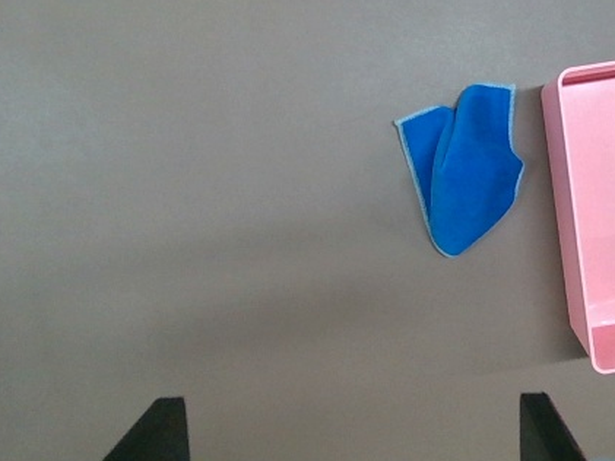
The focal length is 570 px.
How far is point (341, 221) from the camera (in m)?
0.675
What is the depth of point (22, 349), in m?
0.694
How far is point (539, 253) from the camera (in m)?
0.681
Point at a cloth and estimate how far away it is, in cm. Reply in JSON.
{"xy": [462, 167], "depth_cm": 61.6}
